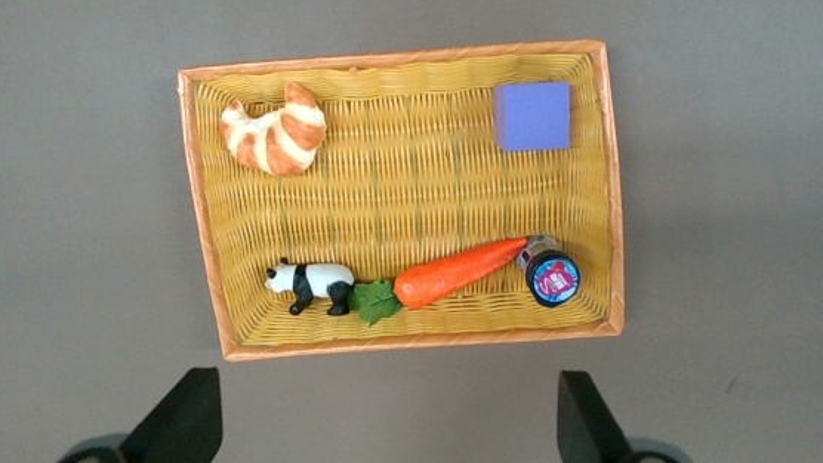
<question>Asked which side of the toy panda the purple block at (533, 116) is on, which answer would be the truth, left or right? Answer in JSON.</question>
<answer>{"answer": "right"}</answer>
<question>Which side edge of the image is the croissant not close to, left or right? Answer in JSON.</question>
<answer>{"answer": "right"}</answer>
<question>To slide the toy panda away from the carrot, which way should I push it, left or right, from the camera's view? Answer in JSON.</question>
<answer>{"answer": "left"}</answer>
<question>Would the croissant be in the half of this photo touching the neighbouring image if the neighbour went on the right? Answer in JSON.</question>
<answer>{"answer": "no"}</answer>
